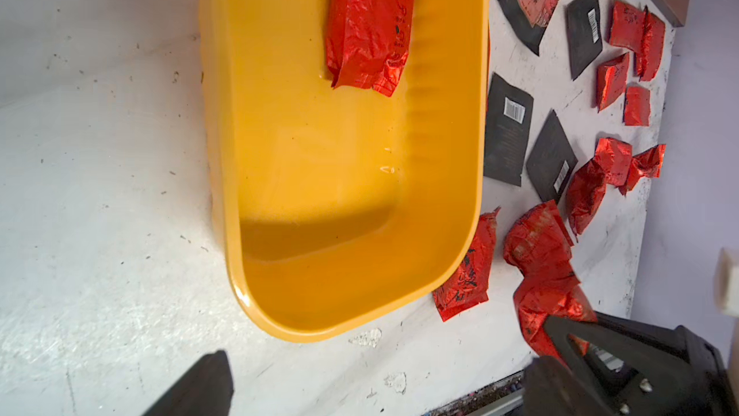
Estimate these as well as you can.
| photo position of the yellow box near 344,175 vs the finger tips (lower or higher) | higher |
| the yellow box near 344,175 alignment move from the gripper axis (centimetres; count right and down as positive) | -2.6, 3.9 |
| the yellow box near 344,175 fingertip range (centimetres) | 17.2 |
